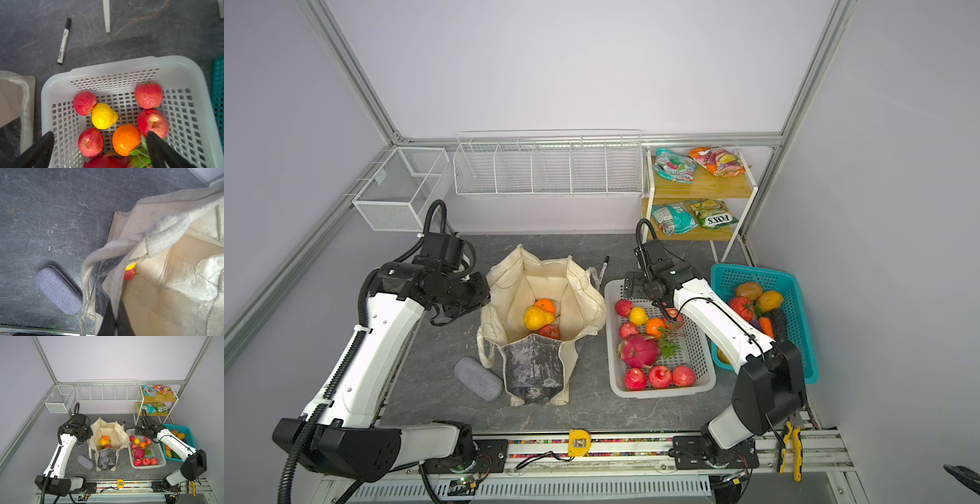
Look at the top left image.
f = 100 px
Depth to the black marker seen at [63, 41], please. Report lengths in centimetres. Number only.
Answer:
28.5
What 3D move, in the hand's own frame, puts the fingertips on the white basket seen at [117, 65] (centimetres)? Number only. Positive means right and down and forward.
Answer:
[3.1, -3.9, 9.3]
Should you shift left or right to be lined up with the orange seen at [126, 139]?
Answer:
right
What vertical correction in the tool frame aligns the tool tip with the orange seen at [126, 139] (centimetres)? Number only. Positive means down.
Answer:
9.0
